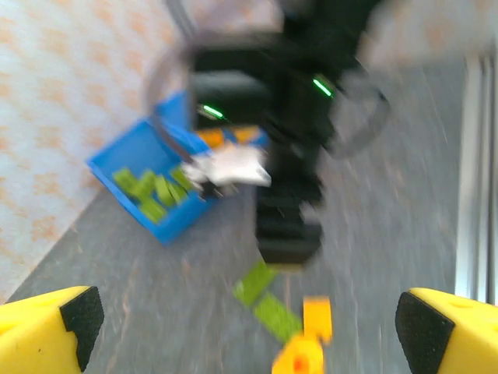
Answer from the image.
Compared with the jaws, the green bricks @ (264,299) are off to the right.
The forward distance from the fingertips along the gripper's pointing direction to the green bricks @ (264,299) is 23 cm.
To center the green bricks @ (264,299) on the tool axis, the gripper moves 2 cm to the right and 24 cm down.
